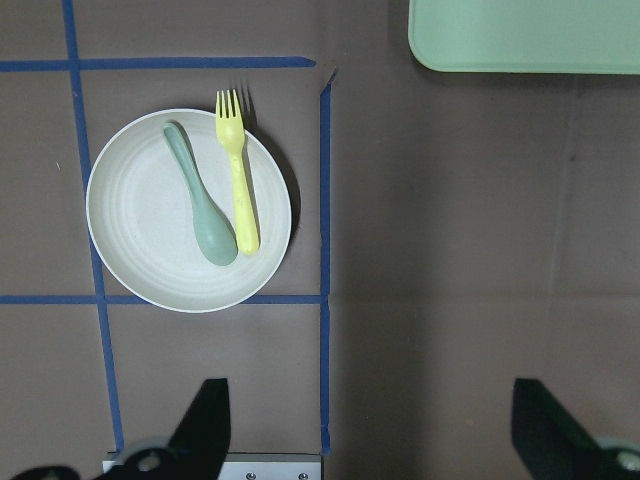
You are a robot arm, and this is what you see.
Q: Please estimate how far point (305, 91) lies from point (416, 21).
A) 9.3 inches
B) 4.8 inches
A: B)
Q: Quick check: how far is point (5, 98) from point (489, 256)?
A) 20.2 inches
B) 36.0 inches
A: A)
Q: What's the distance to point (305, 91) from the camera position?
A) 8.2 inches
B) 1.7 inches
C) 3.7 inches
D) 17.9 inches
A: D)
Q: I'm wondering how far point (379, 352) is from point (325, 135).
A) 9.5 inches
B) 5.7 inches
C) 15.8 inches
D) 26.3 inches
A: A)
